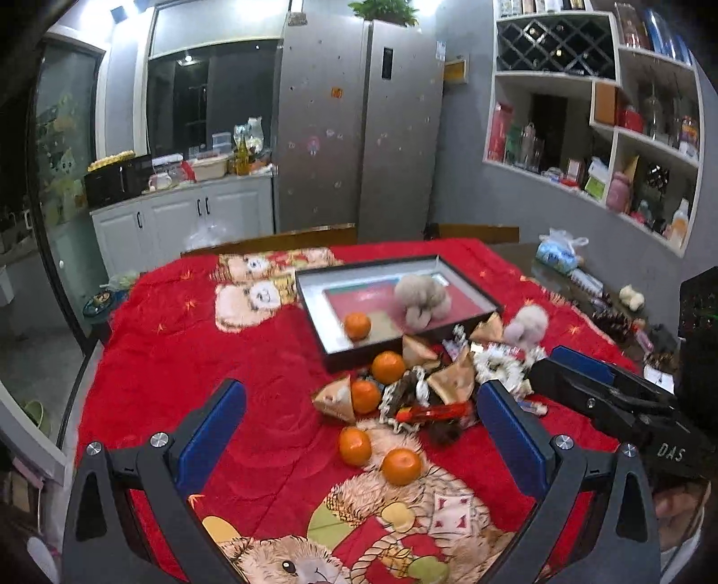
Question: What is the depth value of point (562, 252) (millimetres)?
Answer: ~699 mm

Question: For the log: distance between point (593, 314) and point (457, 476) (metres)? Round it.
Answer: ~0.58 m

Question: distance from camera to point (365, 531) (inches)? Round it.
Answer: ~7 in

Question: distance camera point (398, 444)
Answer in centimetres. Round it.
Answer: ~27 cm

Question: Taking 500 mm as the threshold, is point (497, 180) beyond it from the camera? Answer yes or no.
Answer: yes

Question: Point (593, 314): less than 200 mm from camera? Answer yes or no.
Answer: no

